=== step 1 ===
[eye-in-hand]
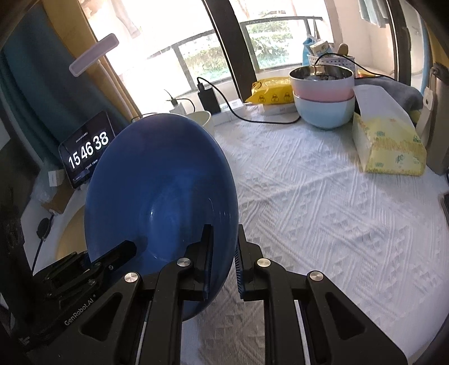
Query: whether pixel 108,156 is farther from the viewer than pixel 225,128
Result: no
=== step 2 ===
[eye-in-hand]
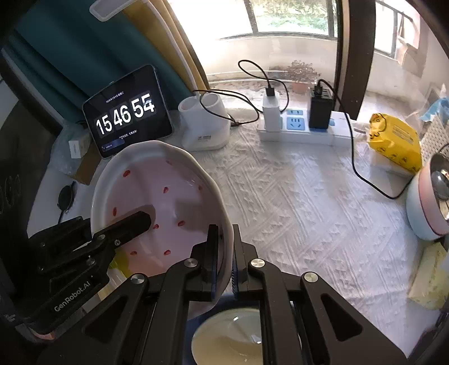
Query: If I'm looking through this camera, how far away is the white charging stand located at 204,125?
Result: about 33.0 cm
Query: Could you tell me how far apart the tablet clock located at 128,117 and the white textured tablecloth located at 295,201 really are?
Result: about 39.8 cm
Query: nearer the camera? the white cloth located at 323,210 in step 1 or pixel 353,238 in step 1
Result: pixel 353,238 in step 1
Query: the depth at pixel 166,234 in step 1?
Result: about 17.7 cm
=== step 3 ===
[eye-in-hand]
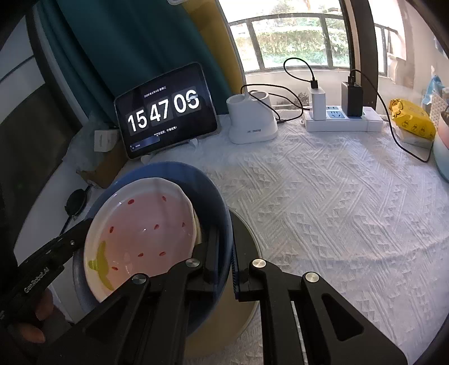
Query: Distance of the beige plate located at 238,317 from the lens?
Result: about 12.6 cm
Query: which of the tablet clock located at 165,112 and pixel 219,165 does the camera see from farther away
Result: the tablet clock located at 165,112
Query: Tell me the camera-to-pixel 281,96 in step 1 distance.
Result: about 32.7 cm
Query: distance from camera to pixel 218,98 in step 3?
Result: about 38.0 cm
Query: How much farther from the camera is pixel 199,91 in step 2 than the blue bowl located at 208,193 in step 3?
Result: 18.9 cm
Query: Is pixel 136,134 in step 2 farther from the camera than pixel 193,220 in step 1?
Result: yes
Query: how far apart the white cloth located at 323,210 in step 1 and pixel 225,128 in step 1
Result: about 28.7 cm
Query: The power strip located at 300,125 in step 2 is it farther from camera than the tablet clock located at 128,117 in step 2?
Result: no
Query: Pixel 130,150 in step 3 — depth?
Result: about 39.4 cm
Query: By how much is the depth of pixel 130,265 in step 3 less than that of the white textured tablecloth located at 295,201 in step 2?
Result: 10.9 cm
